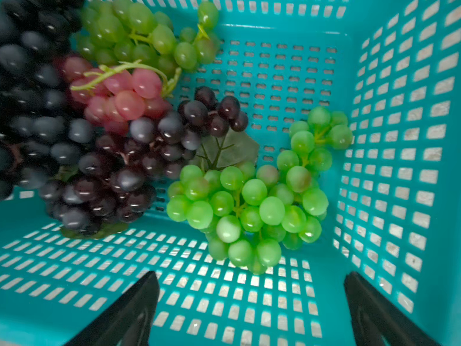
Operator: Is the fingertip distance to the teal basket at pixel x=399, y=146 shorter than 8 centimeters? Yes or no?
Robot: no
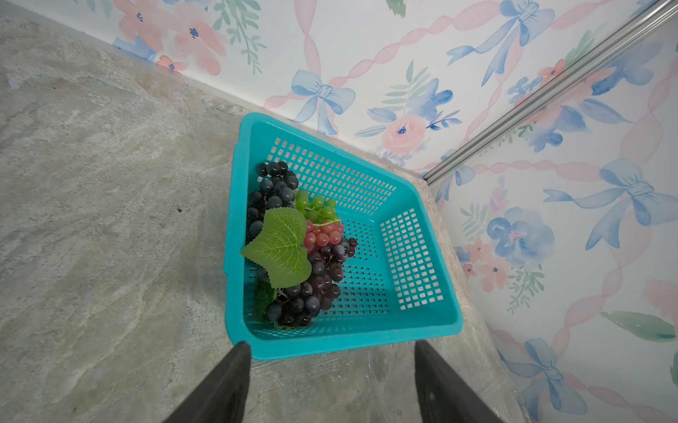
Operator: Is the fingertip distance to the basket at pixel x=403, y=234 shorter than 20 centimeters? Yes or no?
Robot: no
